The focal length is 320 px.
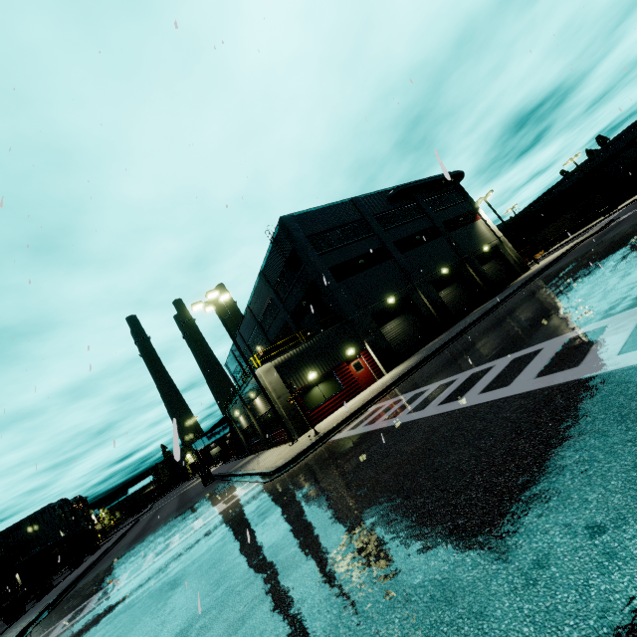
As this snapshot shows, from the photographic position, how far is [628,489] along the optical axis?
2.66m

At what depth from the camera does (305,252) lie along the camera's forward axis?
25141mm

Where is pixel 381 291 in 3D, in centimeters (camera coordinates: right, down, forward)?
(529, -229, 2664)

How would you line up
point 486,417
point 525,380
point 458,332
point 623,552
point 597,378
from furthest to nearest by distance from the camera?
point 458,332 → point 525,380 → point 486,417 → point 597,378 → point 623,552

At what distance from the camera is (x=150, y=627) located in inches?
245

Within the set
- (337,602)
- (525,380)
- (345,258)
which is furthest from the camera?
(345,258)

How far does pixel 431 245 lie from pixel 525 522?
31.5 metres

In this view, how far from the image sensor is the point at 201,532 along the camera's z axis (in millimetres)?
11836

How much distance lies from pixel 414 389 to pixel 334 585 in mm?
9482

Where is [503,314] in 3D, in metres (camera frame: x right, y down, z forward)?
(10.17, -0.25, 17.55)

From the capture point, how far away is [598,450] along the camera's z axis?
3293 millimetres

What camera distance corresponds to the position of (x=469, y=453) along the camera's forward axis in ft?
16.2

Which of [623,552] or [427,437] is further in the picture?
[427,437]

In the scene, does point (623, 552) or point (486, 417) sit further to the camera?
point (486, 417)

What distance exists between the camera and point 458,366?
38.1 ft

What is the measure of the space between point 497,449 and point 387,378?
15.6 m

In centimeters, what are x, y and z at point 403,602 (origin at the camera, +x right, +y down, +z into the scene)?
(80, 267, 299)

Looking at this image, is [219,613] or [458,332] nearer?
[219,613]

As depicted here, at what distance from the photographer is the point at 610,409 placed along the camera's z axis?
3.81m

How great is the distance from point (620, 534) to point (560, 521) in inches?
18.6

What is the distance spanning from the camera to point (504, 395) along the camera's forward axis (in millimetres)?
6285

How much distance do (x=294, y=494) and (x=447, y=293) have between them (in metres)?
25.7

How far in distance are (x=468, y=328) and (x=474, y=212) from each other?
22.9 meters
